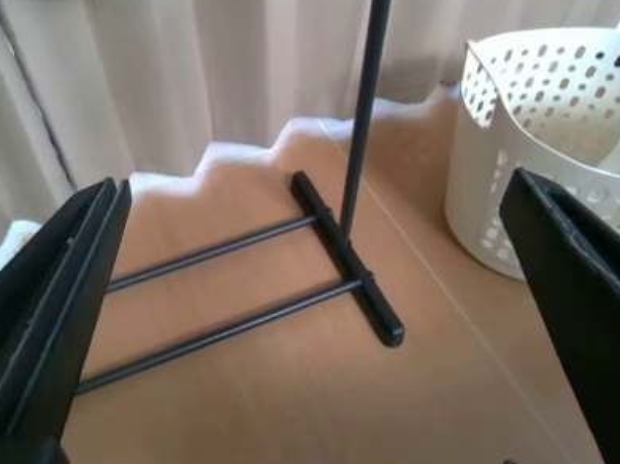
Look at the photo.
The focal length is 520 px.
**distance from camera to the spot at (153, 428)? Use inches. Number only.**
31

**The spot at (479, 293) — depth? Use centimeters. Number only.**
97

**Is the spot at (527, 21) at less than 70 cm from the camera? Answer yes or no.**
No

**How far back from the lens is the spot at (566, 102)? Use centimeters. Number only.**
105

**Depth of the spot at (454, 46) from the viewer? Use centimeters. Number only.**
119

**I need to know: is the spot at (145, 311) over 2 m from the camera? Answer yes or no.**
No

